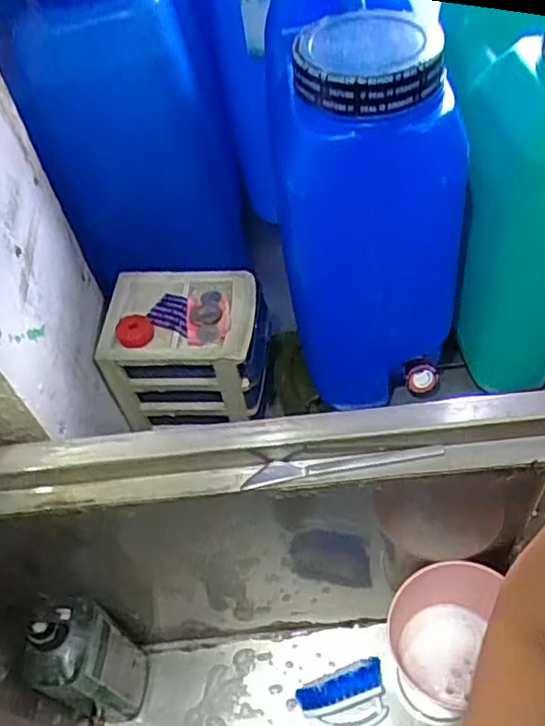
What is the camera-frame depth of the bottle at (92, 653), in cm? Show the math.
Opposite edges: (21, 662), (148, 662)
Real size across the line of sight ~ 14.0 cm
Apparent size = 148 - 21 = 127 px
Focal length ~ 630 px
Depth = focal length * real size / apparent size = 630 * 14.0 / 127 = 69.4 cm
